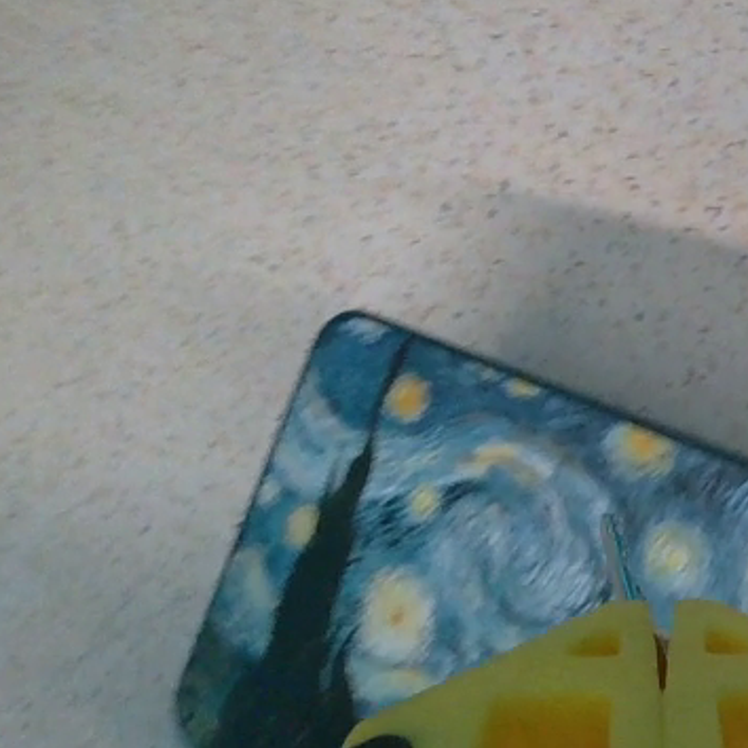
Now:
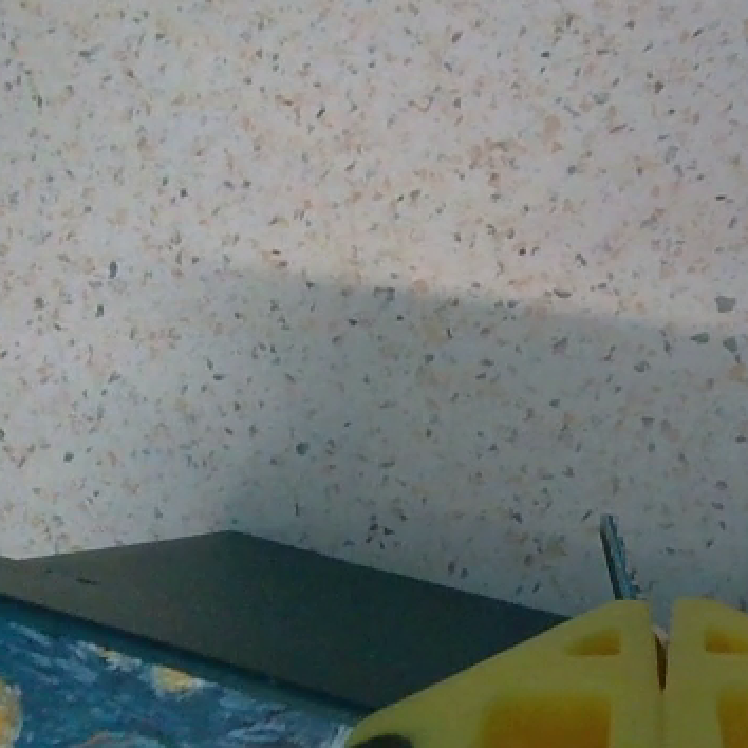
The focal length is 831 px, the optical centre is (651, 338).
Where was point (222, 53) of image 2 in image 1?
[601, 39]
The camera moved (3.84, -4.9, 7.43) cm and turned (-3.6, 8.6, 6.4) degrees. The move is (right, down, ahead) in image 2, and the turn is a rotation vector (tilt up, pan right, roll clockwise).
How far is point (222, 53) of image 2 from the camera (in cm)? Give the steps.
Same point in image 1: (601, 39)
Lens distortion: small
With the camera's turn undone = (601, 39) rotated by (3.6, -8.6, -6.4) degrees = (433, -14)
Parallax in x = 433 − 222 = 211 px
Pixels from centre = 433 − 651 = -218 px
Depth = (focal length × move right − pixels from centre × move ahead) / parallax = (831 × 3.84 − (-218) × 7.43) / 211 = (3191.04 − (-1619.74)) / 211 = 4810.78 / 211 = 22.8 cm
